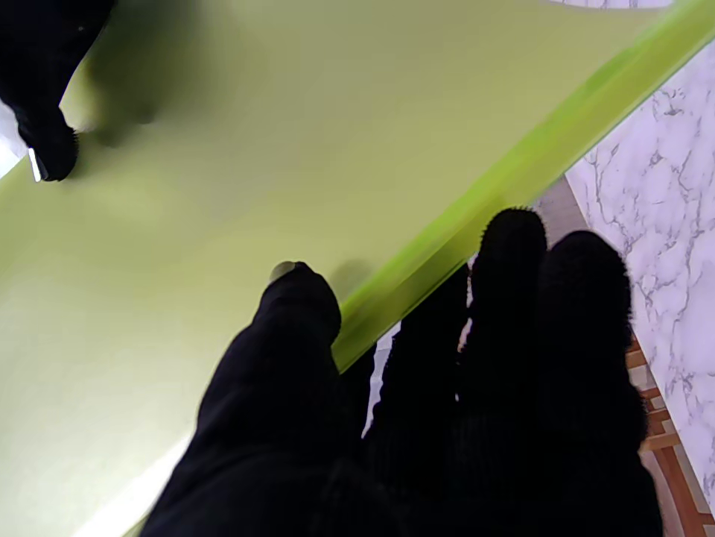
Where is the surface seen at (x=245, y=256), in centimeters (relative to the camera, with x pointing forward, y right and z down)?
(18.3, -4.9, -0.5)

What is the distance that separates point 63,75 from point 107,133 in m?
0.031

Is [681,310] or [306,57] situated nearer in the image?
[306,57]

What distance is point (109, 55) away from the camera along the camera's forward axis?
23.1 cm

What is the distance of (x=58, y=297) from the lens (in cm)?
19.8

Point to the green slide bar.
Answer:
(514,171)

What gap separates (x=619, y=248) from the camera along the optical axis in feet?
1.292

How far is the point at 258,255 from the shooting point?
0.180m

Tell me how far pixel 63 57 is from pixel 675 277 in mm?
425

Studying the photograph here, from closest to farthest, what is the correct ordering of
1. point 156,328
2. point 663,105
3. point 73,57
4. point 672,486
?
point 156,328
point 73,57
point 663,105
point 672,486

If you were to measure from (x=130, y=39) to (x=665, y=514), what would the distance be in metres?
0.632

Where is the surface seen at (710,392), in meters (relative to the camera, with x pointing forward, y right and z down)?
(0.290, 0.274, 0.096)

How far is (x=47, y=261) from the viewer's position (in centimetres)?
20.9

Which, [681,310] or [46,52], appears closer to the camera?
[46,52]

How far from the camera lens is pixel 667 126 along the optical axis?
0.940 ft

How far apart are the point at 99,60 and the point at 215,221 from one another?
122 millimetres

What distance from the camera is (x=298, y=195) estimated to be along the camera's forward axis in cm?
18.3

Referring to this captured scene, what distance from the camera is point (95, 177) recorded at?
213mm
